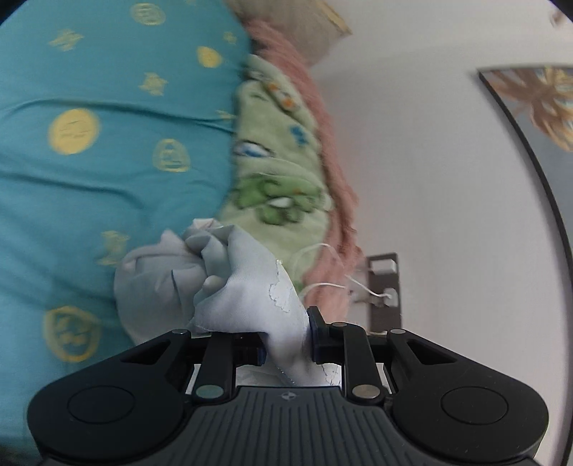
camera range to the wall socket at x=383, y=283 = 26.0 inches
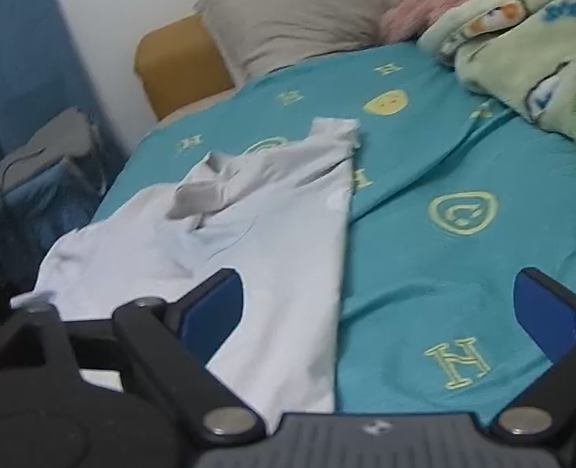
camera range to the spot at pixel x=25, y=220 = 43.1 inches
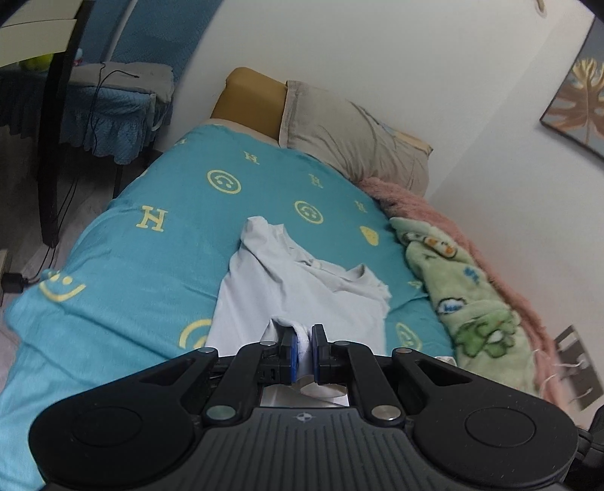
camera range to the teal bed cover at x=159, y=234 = 14.0 inches
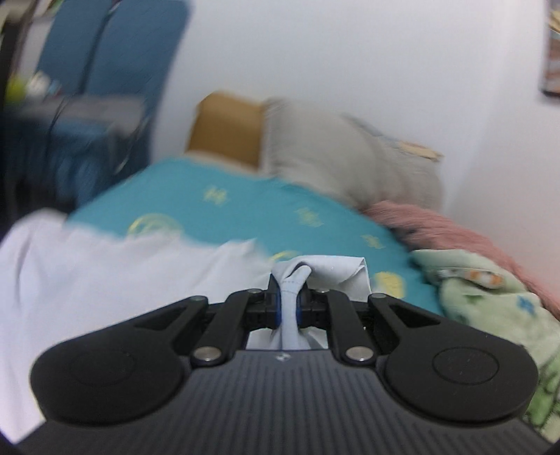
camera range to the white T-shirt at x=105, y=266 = 8.3 inches
